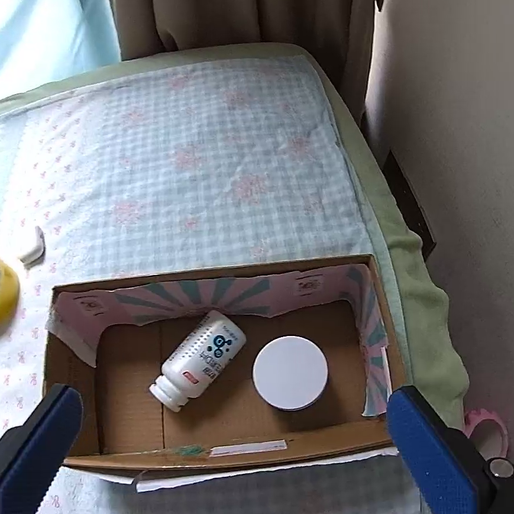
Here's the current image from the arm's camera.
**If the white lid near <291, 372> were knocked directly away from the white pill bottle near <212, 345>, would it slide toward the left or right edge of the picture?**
Right.

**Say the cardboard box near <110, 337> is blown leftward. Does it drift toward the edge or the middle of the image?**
The edge.

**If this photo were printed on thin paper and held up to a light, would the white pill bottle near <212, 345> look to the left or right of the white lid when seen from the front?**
Left.

